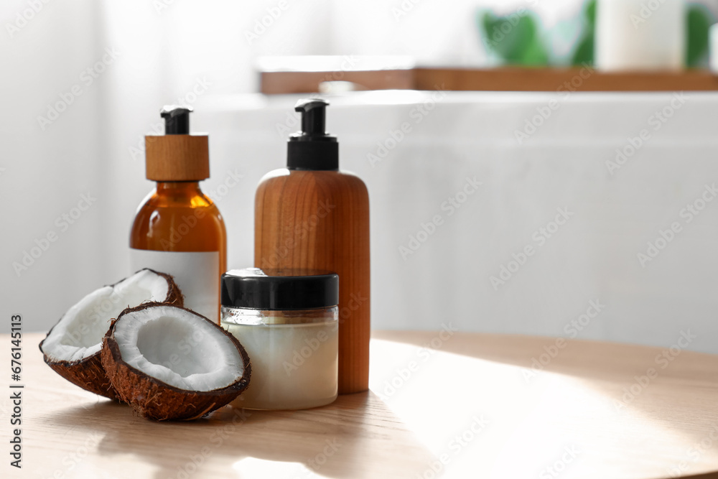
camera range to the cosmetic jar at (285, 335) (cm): 72.8
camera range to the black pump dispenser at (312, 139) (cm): 78.8
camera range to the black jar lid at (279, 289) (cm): 72.1
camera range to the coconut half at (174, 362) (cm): 72.7
